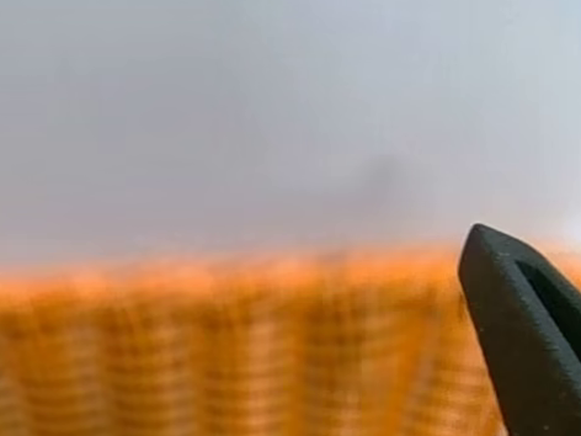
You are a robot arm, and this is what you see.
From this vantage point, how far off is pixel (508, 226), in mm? approximately 211 mm
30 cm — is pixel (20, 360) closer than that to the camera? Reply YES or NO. YES
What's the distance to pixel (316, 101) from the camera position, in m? approximately 0.175 m
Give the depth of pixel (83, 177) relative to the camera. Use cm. approximately 18.0 cm
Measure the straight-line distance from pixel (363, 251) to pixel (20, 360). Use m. approximately 0.092 m
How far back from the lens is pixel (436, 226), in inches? approximately 8.2 in
